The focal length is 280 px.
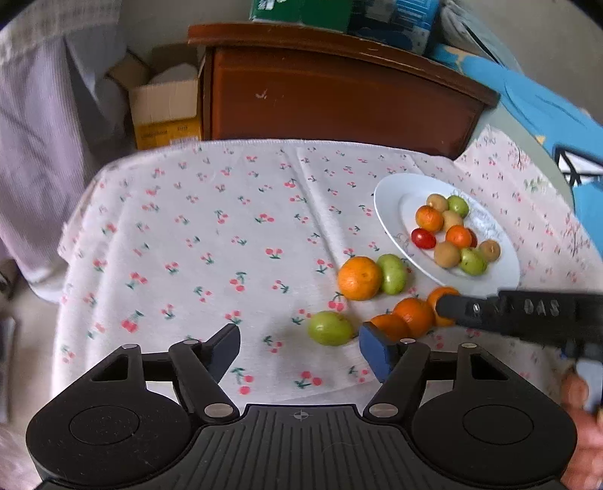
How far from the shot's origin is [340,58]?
28.7cm

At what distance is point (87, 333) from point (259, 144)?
0.302 meters

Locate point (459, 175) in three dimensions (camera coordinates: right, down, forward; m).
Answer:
(0.276, -0.150, 0.422)

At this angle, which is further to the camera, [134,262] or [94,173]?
[94,173]

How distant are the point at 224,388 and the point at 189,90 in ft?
1.470

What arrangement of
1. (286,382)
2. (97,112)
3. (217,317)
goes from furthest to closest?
(97,112)
(217,317)
(286,382)

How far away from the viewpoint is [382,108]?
0.359 metres

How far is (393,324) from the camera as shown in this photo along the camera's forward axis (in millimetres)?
181

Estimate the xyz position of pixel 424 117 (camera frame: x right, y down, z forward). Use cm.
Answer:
(19.7, -23.1, 37.9)

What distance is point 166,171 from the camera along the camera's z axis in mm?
291

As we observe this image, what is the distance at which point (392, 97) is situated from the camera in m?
0.345

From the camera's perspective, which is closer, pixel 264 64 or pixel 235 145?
pixel 264 64

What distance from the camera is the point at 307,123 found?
360mm

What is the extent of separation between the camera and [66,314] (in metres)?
0.159

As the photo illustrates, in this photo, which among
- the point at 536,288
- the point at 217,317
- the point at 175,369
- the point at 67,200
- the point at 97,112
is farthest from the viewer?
the point at 67,200

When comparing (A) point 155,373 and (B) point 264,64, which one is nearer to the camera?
(A) point 155,373

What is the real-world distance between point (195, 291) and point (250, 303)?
43mm

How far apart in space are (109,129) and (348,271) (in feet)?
1.521

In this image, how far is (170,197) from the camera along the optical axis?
26.5cm

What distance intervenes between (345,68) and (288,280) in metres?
0.285

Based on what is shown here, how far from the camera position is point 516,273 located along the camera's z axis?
264 millimetres

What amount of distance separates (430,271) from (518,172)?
0.972 feet

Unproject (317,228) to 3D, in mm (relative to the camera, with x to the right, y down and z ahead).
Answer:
(14, -31, 270)
